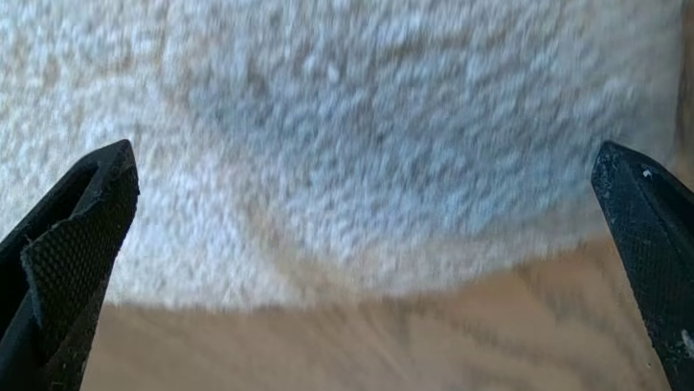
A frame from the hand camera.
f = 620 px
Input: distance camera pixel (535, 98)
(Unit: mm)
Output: The depth is 124 mm.
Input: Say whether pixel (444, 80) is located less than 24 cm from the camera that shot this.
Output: Yes.
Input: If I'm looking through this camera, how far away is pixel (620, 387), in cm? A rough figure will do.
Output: Depth: 28 cm.
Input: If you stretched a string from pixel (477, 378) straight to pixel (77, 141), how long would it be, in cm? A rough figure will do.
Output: 21 cm
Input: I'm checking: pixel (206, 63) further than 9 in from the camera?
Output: No.
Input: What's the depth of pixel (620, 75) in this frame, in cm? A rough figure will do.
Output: Pixel (620, 75) sits about 12 cm away.
